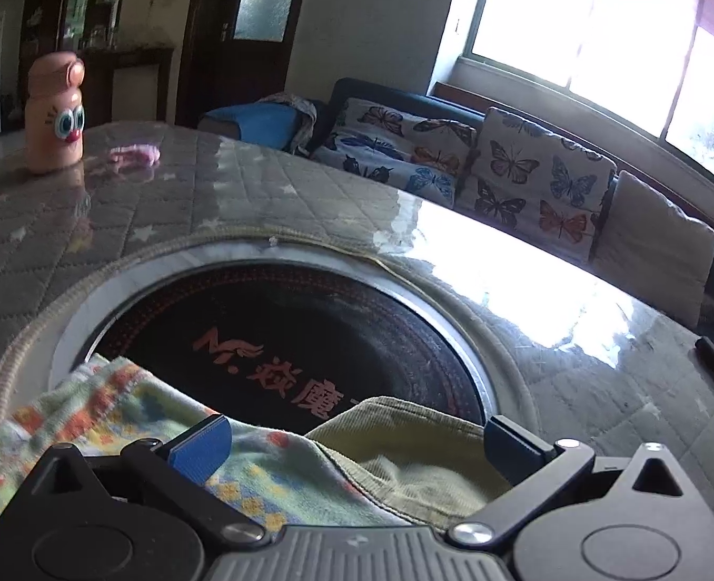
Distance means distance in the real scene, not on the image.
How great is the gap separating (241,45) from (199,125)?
1.340 m

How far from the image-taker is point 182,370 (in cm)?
19.4

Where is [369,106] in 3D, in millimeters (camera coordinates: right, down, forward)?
(55, -841, 1653)

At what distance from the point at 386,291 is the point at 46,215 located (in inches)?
13.10

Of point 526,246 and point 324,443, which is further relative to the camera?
point 526,246

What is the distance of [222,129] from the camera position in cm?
127.3

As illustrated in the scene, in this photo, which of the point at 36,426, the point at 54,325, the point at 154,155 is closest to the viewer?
the point at 36,426

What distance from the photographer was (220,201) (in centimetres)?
36.1

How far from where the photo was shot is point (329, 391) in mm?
207

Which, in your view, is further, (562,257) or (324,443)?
(562,257)

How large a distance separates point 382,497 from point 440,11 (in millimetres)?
2010

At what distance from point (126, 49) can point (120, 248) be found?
2823 millimetres

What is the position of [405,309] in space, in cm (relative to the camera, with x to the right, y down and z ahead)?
(3.5, 1.4, 28.2)

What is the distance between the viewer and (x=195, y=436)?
102mm

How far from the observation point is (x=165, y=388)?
0.160 m

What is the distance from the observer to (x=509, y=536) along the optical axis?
0.167ft

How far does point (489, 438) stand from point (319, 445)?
0.066 m

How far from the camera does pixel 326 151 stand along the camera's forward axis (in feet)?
5.084

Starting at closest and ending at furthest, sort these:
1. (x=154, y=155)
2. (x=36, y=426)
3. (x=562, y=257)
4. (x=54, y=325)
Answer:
1. (x=36, y=426)
2. (x=54, y=325)
3. (x=154, y=155)
4. (x=562, y=257)

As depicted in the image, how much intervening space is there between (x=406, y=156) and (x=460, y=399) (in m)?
1.480

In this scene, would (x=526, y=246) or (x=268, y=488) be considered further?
(x=526, y=246)

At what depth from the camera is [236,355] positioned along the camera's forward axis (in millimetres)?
213

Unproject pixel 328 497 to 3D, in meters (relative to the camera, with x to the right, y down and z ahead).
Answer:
(-0.011, 0.077, 0.131)
